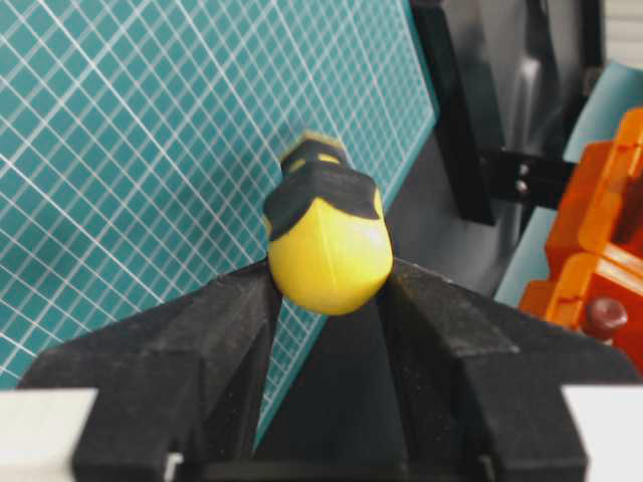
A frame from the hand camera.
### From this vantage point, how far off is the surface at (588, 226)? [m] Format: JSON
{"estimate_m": 0.362}

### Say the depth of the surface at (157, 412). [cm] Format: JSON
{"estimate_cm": 7.7}

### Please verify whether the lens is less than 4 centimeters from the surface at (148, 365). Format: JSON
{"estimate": false}

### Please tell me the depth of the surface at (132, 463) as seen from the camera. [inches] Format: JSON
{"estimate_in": 2.8}

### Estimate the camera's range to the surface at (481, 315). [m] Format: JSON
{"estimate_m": 0.102}

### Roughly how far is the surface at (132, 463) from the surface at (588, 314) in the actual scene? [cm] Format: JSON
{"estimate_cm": 29.8}

